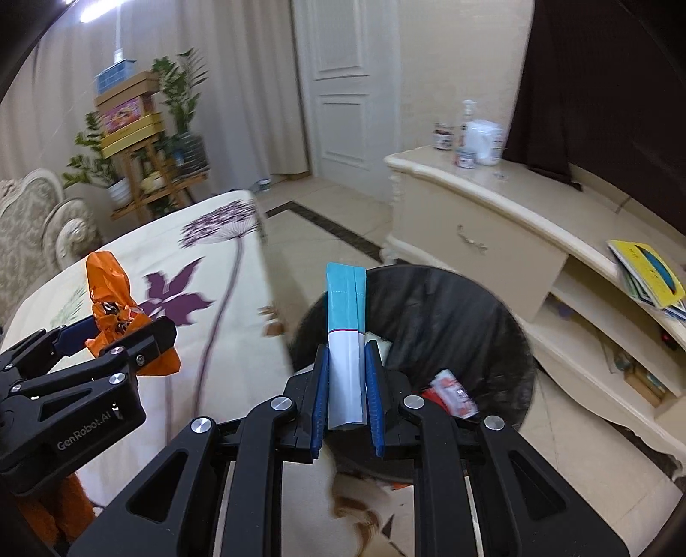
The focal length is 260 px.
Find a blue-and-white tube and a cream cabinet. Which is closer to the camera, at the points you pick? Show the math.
Blue-and-white tube: at (345, 343), depth ≈ 11.9 cm
Cream cabinet: at (472, 223), depth ≈ 71.4 cm
Compare the depths: 11.9 < 71.4
Closer to the camera: blue-and-white tube
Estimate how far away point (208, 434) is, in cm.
6.0
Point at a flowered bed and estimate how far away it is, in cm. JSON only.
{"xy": [206, 300], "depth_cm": 22.2}
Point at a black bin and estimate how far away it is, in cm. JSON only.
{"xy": [450, 309], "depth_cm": 32.8}
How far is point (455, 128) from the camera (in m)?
0.860
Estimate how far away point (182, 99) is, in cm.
83.0
